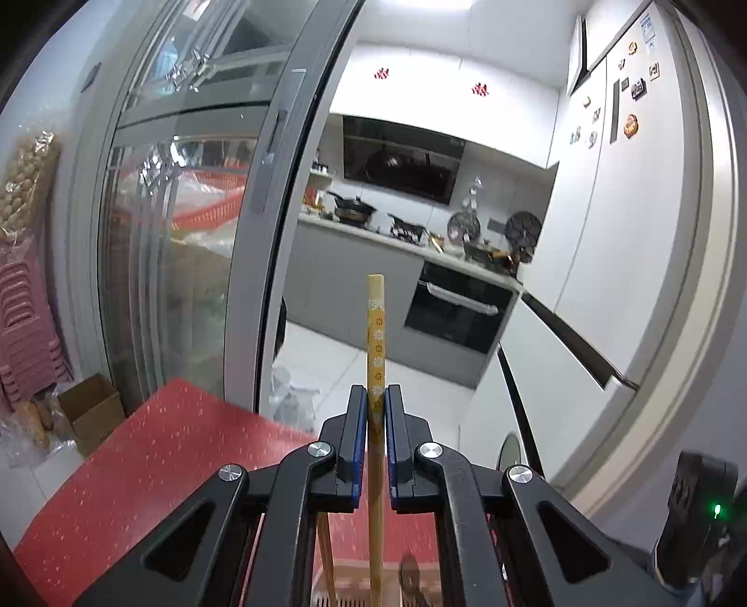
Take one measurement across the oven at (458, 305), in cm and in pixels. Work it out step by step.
True span ≈ 42.3 cm
Endpoints: (447, 340), (469, 276)
Span in pixels = √((469 − 447)² + (340 − 276)²) = 68 px
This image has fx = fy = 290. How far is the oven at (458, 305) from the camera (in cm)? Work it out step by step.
Distance = focal length × true span / span in pixels = 290 × 42.3 / 68 = 180.4 cm
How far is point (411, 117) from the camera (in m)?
1.550
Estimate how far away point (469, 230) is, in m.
2.004
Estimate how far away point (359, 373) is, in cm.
169.9
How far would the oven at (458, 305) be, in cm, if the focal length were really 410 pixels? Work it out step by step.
Distance = focal length × true span / span in pixels = 410 × 42.3 / 68 = 255.0 cm
